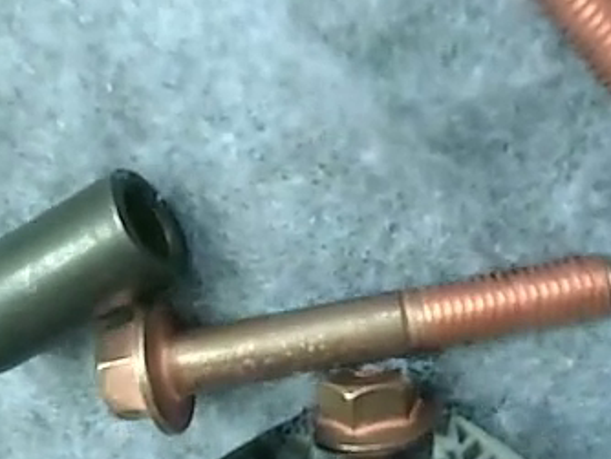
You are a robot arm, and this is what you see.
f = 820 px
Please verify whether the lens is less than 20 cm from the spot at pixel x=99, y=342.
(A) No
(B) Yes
B
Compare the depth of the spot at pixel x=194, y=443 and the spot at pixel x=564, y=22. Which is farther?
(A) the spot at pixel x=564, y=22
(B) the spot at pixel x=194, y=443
B
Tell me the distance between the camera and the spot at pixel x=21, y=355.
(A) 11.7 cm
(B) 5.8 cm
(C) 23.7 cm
A
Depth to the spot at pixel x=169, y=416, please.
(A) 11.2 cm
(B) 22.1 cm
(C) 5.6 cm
A
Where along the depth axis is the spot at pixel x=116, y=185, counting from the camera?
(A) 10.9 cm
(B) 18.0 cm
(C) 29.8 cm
A
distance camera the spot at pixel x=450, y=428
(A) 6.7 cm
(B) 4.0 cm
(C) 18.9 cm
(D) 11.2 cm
D
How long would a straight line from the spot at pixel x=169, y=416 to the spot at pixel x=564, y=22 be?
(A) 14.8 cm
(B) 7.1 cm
B
